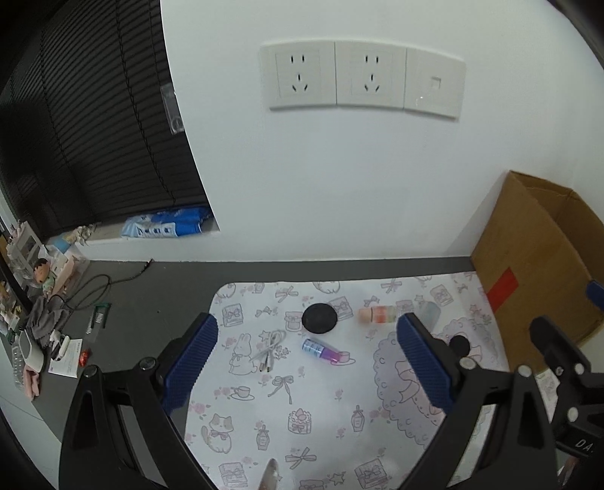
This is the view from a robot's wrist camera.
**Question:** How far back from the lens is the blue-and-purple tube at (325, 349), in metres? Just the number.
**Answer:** 0.306

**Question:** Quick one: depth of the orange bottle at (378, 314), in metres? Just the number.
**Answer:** 0.330

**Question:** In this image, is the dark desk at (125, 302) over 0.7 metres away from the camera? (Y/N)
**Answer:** N

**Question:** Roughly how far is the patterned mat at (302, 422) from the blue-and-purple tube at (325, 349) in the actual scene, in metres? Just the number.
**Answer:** 0.112

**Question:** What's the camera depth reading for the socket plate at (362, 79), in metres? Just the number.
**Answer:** 0.208

